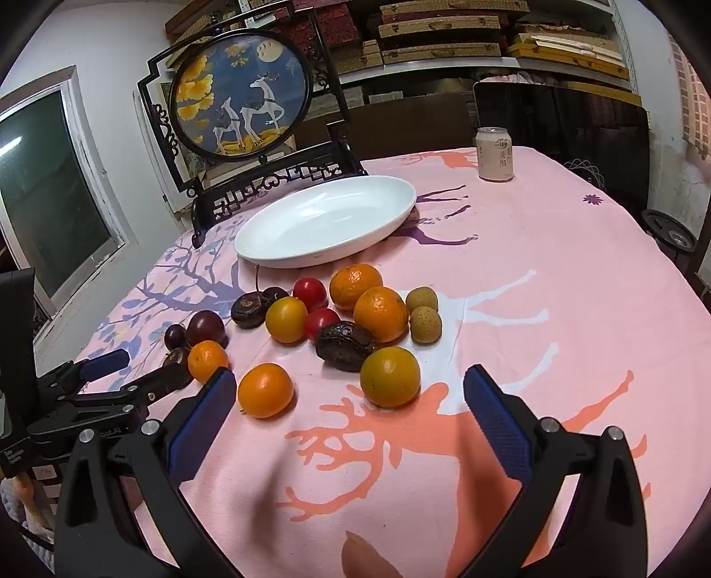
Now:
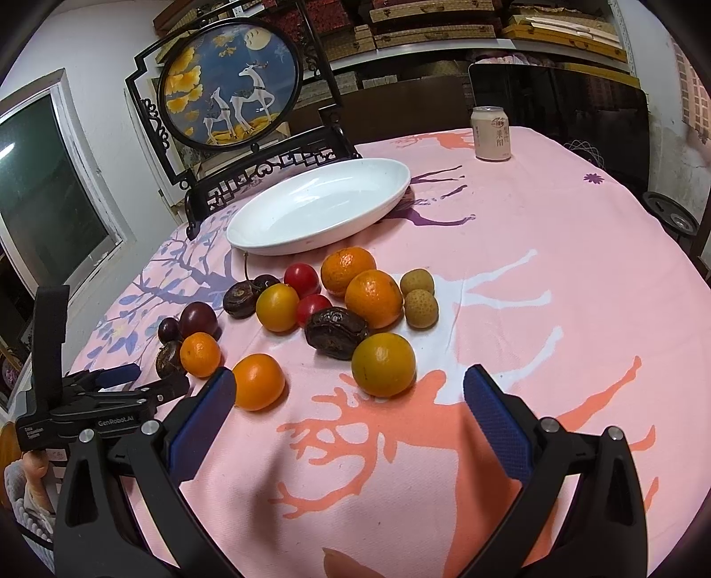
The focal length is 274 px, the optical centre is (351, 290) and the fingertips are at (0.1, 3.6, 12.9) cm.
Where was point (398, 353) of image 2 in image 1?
[405, 365]
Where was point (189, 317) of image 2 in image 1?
[197, 325]
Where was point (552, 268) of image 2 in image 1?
[550, 287]
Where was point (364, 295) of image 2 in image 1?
[372, 310]
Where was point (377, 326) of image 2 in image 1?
[383, 340]
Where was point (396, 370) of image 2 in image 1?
[403, 380]
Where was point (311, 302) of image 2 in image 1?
[320, 315]
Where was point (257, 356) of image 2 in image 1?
[267, 365]
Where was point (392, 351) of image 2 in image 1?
[399, 364]
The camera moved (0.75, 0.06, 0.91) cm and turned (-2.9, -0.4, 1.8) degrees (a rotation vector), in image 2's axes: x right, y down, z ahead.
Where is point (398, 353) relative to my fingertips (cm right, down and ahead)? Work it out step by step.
Same point in image 1: (405, 365)
Lens distortion: too large to triangulate
Depth: about 14.2 cm
Right of the camera = (x - centre x) * depth / focal length = (398 - 351) * 14.2 / 274 = 2.4 cm
Down from the camera = (y - centre y) * depth / focal length = (353 - 290) * 14.2 / 274 = 3.3 cm
Offset = (right, down, depth) - fingertips = (2.4, 3.3, 14.2) - (0.1, 3.6, 12.9) = (2.3, -0.3, 1.3) cm
Would closing now pinch that exact spot? maybe
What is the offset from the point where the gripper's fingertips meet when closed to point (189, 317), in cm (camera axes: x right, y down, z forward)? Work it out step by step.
Same point in image 1: (197, 325)
Lens distortion: too large to triangulate
Depth: about 21.9 cm
Right of the camera: about -15.0 cm
Down from the camera: about 2.5 cm
Offset = (right, down, depth) - fingertips = (-15.0, 2.5, 21.9) - (0.1, 3.6, 12.9) = (-15.1, -1.1, 9.0) cm
Would closing now pinch that exact spot? no
